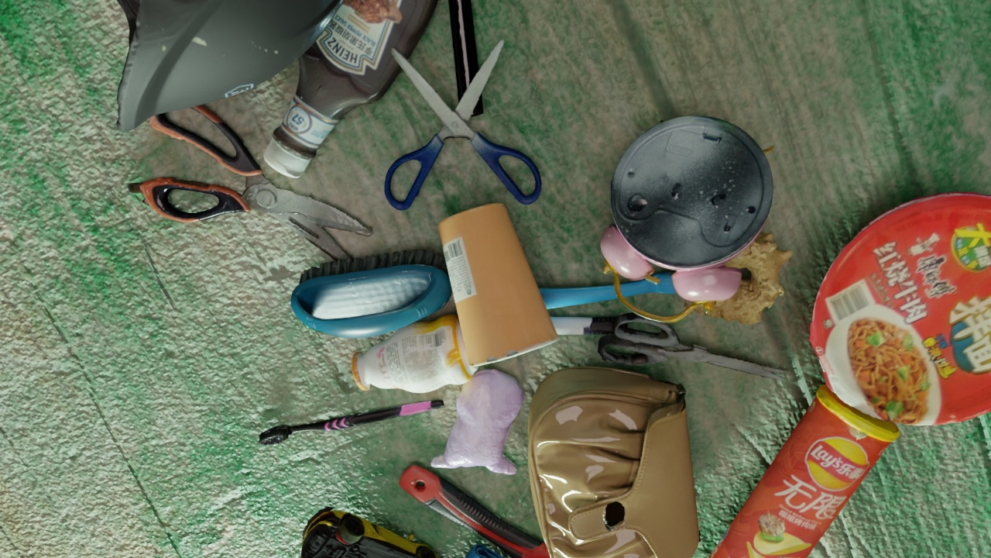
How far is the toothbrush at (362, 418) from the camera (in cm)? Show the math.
Edges: (258, 438), (443, 401)
Actual size across the line of sight ≈ 18.2 cm
Size in the image = √((443 − 258)² + (438 − 401)²) = 189 px
Focal length ≈ 710 px
Distance = focal length × actual size / size in the image = 710 × 18.2 / 189 = 68.4 cm
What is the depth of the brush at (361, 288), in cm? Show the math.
Edges: (292, 309), (449, 283)
Actual size across the line of sight ≈ 13.7 cm
Size in the image = √((449 − 292)² + (309 − 283)²) = 159 px
Distance = focal length × actual size / size in the image = 710 × 13.7 / 159 = 61.2 cm
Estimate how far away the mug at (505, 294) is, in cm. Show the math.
Edges: (466, 210), (515, 357)
Actual size across the line of sight ≈ 12.9 cm
Size in the image = √((515 − 466)² + (357 − 210)²) = 155 px
Distance = focal length × actual size / size in the image = 710 × 12.9 / 155 = 59.1 cm
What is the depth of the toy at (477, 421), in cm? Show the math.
Edges: (493, 368), (493, 472)
Actual size across the line of sight ≈ 9.6 cm
Size in the image = 472 − 368 = 104 px
Distance = focal length × actual size / size in the image = 710 × 9.6 / 104 = 65.5 cm
